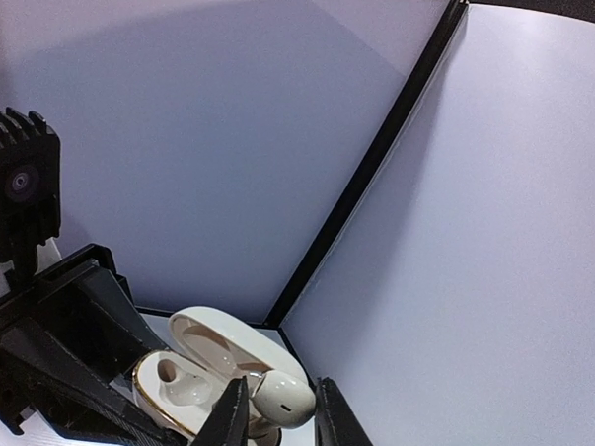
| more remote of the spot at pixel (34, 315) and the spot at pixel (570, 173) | The spot at pixel (570, 173). |
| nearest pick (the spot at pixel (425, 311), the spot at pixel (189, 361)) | The spot at pixel (189, 361). |
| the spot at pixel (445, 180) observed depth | 60.6 centimetres. |
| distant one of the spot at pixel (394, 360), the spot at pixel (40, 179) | The spot at pixel (394, 360). |
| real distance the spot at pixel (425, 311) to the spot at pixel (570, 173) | 34.6 centimetres. |
